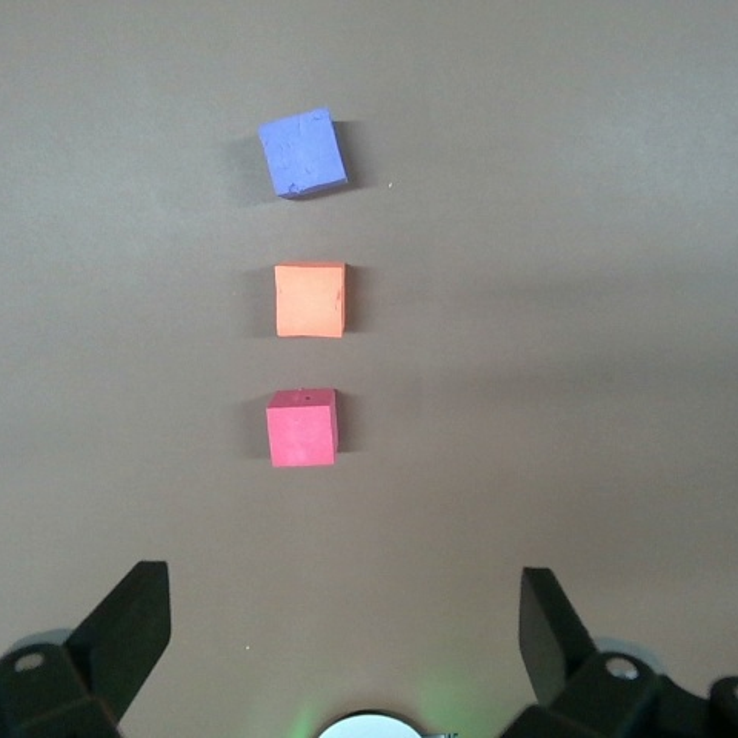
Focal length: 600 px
object width the orange block: 2.3 inches
the pinkish-red cube_width: 2.5 inches
the pinkish-red cube depth: 21.9 inches
Euclidean distance the pinkish-red cube at pixel x=302, y=415 to the orange block at pixel x=308, y=285: 4.8 inches
